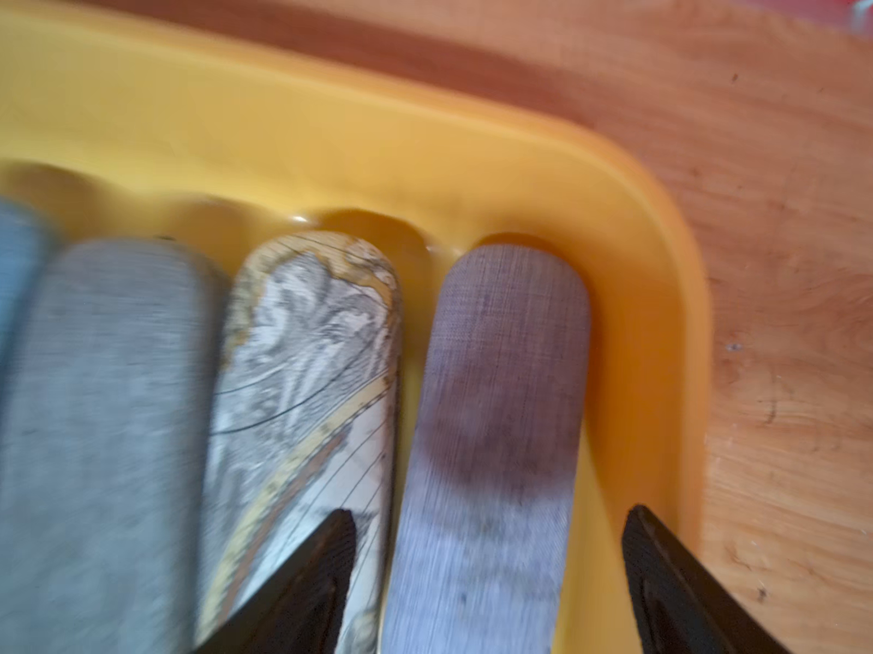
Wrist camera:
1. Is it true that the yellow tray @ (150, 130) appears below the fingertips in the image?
no
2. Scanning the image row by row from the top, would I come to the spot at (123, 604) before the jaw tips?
no
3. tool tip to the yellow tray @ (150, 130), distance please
0.172 meters
